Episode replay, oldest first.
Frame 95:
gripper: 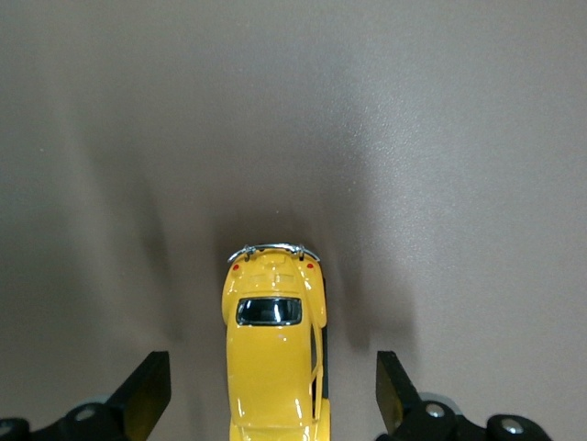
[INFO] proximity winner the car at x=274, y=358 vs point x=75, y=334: the car at x=274, y=358
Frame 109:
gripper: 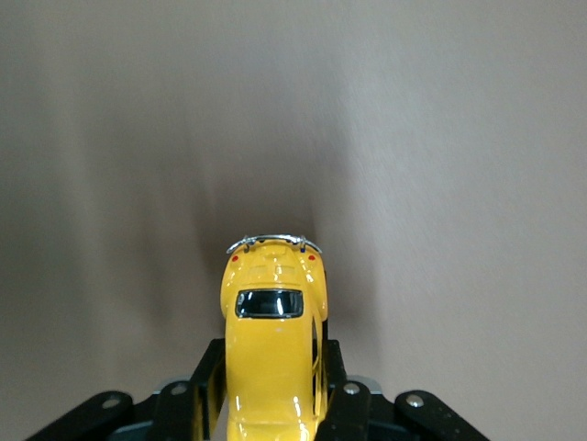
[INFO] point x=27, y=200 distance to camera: 7 inches
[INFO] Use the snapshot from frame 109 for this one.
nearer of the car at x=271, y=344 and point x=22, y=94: the car at x=271, y=344
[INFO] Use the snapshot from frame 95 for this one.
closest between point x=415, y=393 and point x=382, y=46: point x=415, y=393
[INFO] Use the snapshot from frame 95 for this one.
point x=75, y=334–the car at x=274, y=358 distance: 4 inches
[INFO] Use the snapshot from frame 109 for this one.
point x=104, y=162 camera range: 7 inches
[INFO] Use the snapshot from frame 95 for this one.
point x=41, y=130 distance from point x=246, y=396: 6 inches
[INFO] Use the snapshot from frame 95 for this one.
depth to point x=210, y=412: 7 inches
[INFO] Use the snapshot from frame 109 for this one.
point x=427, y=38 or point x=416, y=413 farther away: point x=427, y=38
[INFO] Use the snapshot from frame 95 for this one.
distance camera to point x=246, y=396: 5 inches
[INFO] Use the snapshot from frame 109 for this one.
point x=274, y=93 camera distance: 6 inches
